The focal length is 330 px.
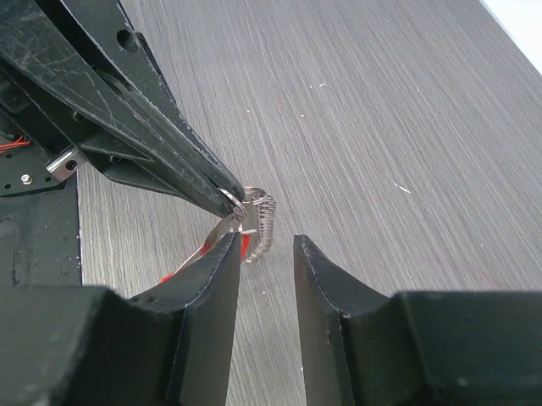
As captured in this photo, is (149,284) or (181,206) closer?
(149,284)

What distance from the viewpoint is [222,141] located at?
41.5cm

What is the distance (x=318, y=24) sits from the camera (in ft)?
1.740

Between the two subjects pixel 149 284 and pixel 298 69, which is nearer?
pixel 149 284

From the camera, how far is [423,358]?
0.102ft

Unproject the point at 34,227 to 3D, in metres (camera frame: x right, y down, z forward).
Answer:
(-0.249, 0.026, 0.343)

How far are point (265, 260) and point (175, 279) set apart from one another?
0.873 ft

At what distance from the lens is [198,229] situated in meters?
0.362

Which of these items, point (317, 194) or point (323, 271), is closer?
point (323, 271)

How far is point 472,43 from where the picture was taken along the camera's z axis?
0.550m

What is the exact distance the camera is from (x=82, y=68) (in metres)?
0.125

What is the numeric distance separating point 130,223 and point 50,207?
0.290ft

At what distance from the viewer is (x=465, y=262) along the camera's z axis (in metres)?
0.374

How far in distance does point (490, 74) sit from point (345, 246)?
0.394 m

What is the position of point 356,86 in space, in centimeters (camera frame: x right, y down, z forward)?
(12.1, -16.8, 47.9)

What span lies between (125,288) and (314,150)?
26.7 cm

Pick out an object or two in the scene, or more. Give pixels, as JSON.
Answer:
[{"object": "keyring", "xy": [259, 218]}]

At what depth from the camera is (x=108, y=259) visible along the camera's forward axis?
338 millimetres
